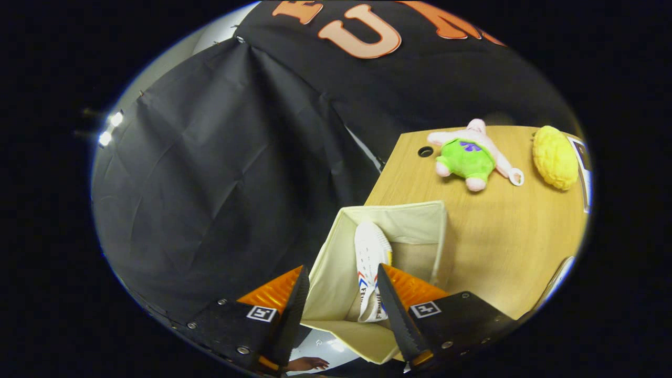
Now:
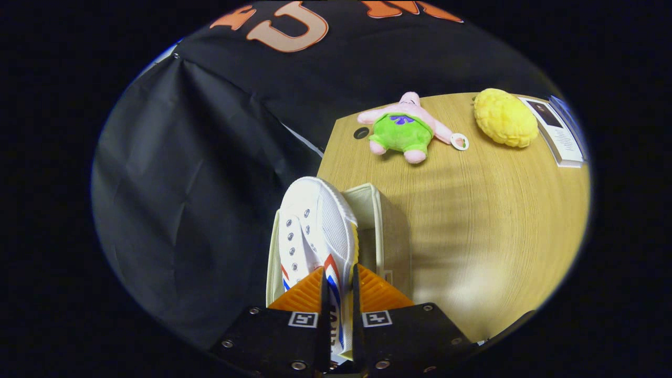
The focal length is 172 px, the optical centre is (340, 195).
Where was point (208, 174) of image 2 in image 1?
[266, 161]
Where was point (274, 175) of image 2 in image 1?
[330, 175]
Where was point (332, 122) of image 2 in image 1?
[396, 135]
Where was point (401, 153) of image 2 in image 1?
[462, 179]
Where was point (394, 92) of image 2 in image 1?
[456, 114]
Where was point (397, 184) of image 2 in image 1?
[453, 208]
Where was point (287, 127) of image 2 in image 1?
[350, 131]
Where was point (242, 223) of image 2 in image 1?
[288, 215]
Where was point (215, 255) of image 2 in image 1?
[251, 240]
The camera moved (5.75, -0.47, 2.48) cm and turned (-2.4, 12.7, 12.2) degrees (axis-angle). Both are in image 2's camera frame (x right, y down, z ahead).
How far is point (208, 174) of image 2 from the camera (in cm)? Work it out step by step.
Same point in image 1: (266, 161)
Lens distortion: too large to triangulate
Depth by eye ≈ 53.3 cm
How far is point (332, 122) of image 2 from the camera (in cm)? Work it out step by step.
Same point in image 1: (396, 135)
Lens distortion: too large to triangulate
Depth by eye ≈ 78.7 cm
